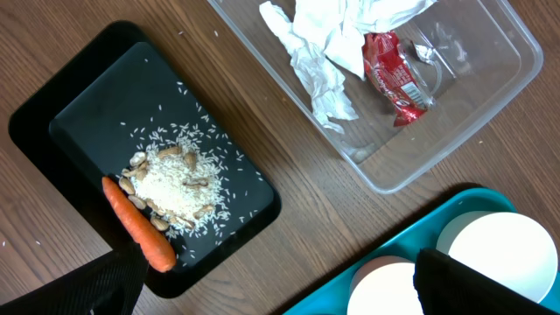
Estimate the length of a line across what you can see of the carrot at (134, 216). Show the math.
True span ~ 13.2 cm
Edge pixels: (107, 176), (170, 269)
Span in pixels = sqrt((170 - 107)**2 + (269 - 176)**2) = 112 px
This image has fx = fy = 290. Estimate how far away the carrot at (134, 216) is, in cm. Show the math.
Distance = focal length * true span / span in pixels = 290 * 13.2 / 112 = 34.2 cm
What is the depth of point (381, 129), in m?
0.337
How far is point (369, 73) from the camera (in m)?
0.296
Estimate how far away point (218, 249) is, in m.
0.351
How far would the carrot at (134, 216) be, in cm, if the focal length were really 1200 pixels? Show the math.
Distance = focal length * true span / span in pixels = 1200 * 13.2 / 112 = 141.4 cm
